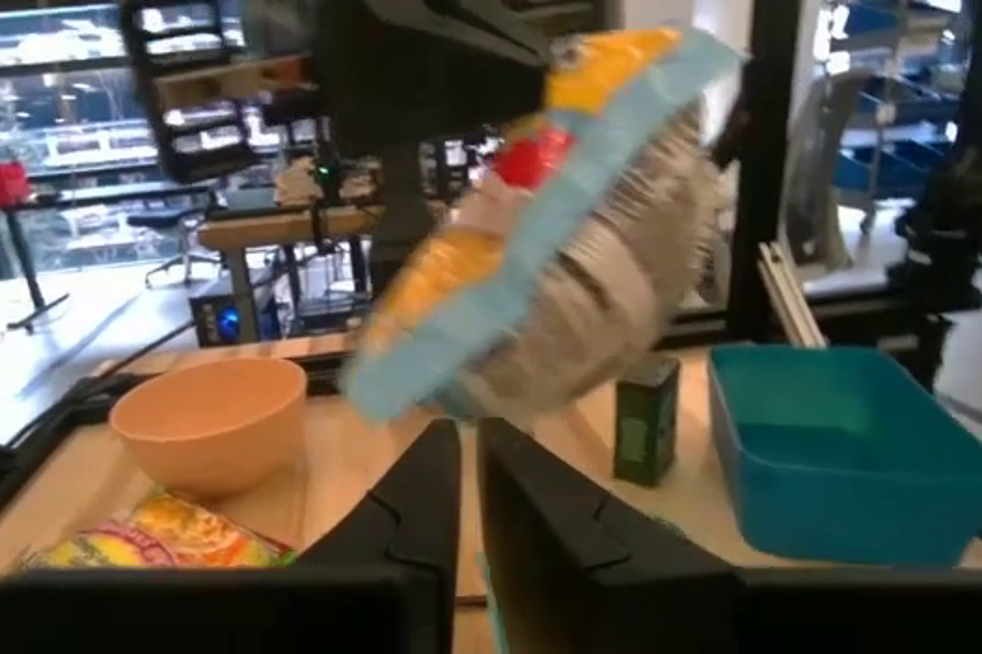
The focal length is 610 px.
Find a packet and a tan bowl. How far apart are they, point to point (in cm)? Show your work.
Packet: pixel (533, 297), depth ≈ 14.1 cm
Tan bowl: pixel (222, 403), depth ≈ 53.9 cm
Difference across the image ≈ 21.3 cm
Depth difference = 53.9 - 14.1 = 39.8 cm
Distance = √(difference across the image² + depth difference²) = √(21.3² + 39.8²) = 45.1 cm
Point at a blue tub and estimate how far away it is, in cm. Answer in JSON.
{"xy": [865, 481], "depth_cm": 31.9}
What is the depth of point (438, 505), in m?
0.072
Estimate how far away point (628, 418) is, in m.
0.420
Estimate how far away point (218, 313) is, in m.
2.533
